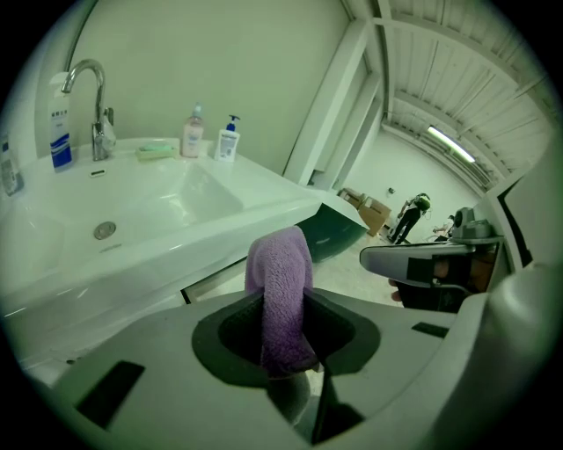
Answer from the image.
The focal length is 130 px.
Tell which is farther away: the surface at (182, 126) or the purple cloth @ (280, 281).
Answer:
surface at (182, 126)
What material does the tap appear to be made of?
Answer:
The tap appears to be made of shiny, chrome-like metal.
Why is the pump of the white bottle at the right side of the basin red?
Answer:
The pump of that bottle is blue rather than red.
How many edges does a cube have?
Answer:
A cube has twelve edges.
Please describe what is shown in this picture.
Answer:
A gripper holds a purple cloth beside a white washbasin with a tap and several bottles, while a person and some boxes are visible in the background of the room.
